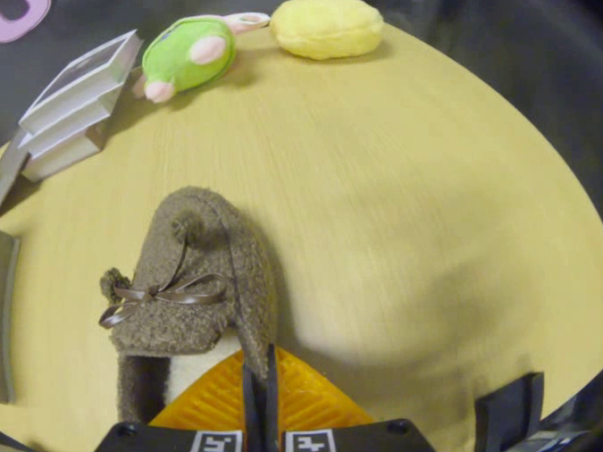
- far object pixel (171, 351) vs pixel (324, 129): pixel (324, 129)
- pixel (73, 427) camera depth: 14.8 centimetres
- pixel (340, 287) depth (from camera): 19.7 centimetres
- pixel (473, 188) camera range: 22.6 centimetres
